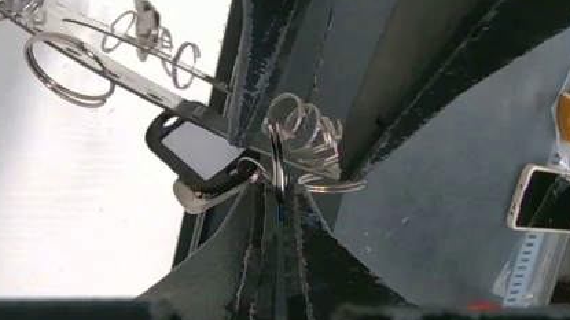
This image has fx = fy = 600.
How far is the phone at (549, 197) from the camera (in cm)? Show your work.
Actual span ≈ 7.9 cm
Edges: (542, 231), (556, 171)
Span in pixels = sqrt((556 - 542)^2 + (231 - 171)^2) = 62 px
Distance from the camera = focal length * actual span / span in pixels = 600 * 7.9 / 62 = 76.5 cm
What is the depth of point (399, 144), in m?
0.118
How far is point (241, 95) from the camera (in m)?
0.115
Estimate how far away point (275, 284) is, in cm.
9.3
